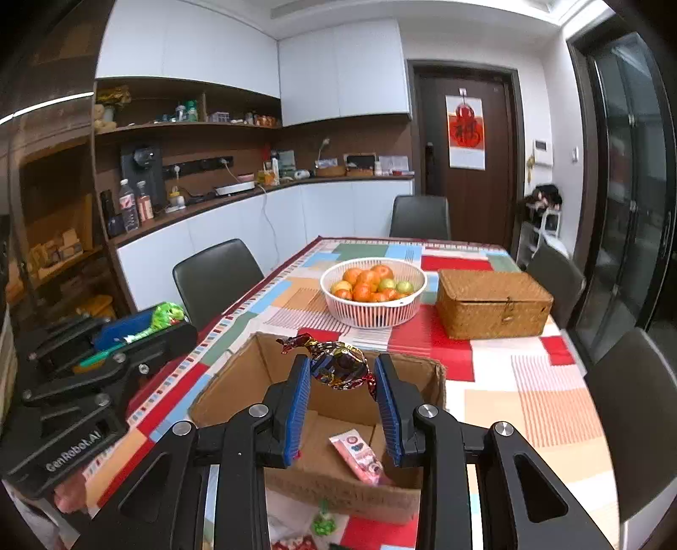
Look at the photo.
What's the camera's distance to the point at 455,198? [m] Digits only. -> 2.094
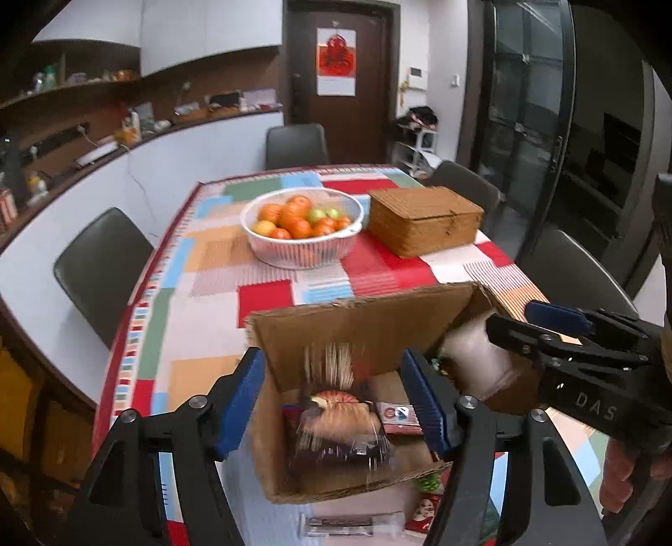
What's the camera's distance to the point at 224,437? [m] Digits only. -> 0.070
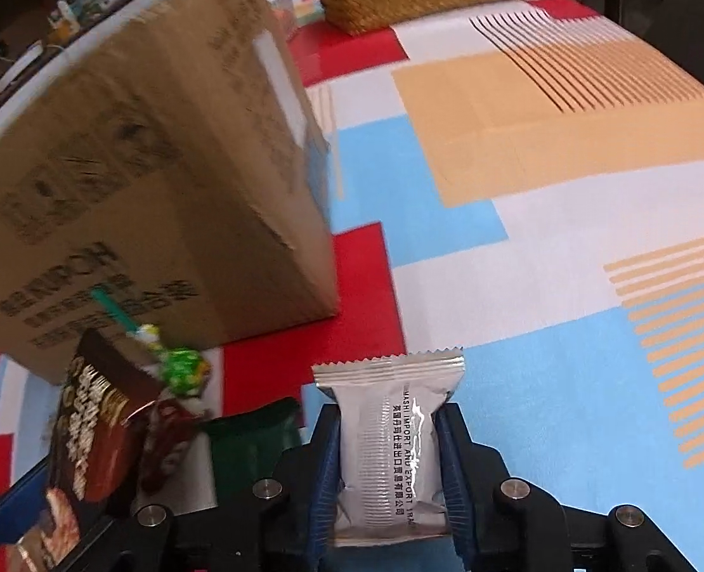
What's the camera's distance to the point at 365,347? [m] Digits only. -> 0.174
